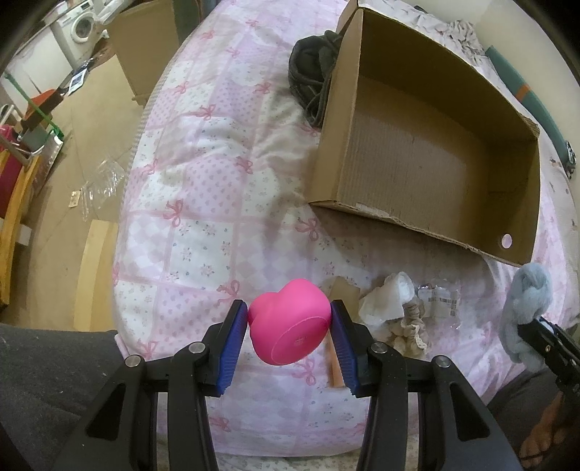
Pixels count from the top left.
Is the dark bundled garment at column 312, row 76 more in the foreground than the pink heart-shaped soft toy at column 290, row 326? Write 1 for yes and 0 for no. 0
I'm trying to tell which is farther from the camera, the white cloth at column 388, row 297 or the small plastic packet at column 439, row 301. The small plastic packet
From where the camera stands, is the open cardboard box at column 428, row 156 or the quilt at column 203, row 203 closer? The quilt
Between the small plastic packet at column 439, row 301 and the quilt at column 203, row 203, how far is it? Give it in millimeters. About 251 mm
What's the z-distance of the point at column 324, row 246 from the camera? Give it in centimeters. About 19.4 cm
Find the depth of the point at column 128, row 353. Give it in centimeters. About 14.5 cm
